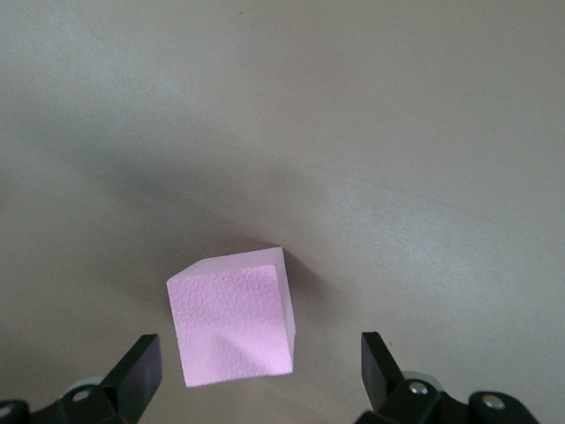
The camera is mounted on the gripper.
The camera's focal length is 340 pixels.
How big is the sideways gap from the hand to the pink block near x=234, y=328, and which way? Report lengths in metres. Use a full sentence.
Seen from the wrist camera, the pink block near x=234, y=328 is offset from the fingertips by 0.015 metres left.
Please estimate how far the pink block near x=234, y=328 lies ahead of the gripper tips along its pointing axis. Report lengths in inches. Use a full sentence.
In the pointing direction, the distance still to close between the jaws and the pink block near x=234, y=328 is 0.4 inches.
